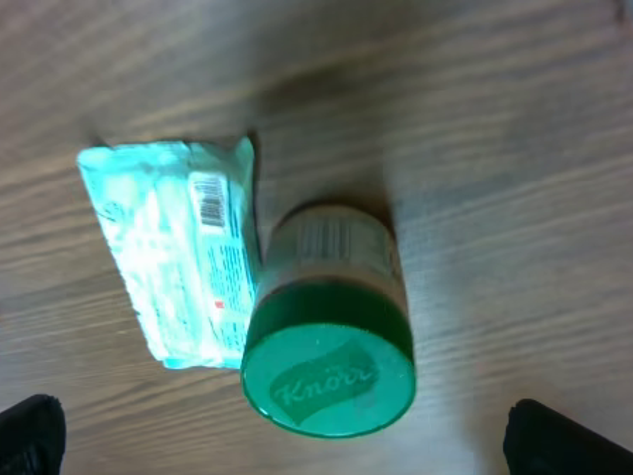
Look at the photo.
The span of the jar at pixel 328,359 from edge to edge is 5.8cm.
The jar at pixel 328,359 sits 16.1cm from the camera.
Based on the photo, the length of the jar at pixel 328,359 is estimated at 10.0cm.
